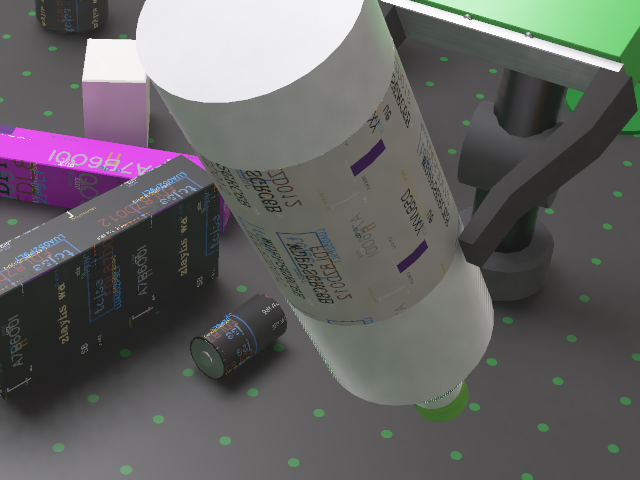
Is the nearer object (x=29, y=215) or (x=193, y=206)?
(x=193, y=206)

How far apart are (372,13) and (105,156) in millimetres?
568

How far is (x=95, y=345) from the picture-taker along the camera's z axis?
90.9 centimetres

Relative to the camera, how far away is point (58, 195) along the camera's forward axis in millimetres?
1021

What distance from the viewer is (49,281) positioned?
2.762 ft

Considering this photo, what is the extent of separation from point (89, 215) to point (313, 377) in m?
0.183

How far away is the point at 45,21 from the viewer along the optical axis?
1.218 metres

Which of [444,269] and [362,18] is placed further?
[444,269]

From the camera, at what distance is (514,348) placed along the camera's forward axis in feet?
3.079

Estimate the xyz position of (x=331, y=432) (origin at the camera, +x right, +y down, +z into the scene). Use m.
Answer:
(0.007, 0.124, 0.865)

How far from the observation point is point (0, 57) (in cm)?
118.7

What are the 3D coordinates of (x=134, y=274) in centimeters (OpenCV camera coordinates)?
(-12.4, 2.3, 90.2)

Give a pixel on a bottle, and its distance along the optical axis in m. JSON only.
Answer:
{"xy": [330, 184], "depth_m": 0.504}

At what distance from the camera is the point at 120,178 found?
1.000m

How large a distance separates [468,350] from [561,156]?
4.09 inches

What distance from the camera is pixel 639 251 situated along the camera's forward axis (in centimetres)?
103.3

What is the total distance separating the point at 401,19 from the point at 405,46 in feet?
1.899

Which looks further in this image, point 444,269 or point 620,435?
point 620,435
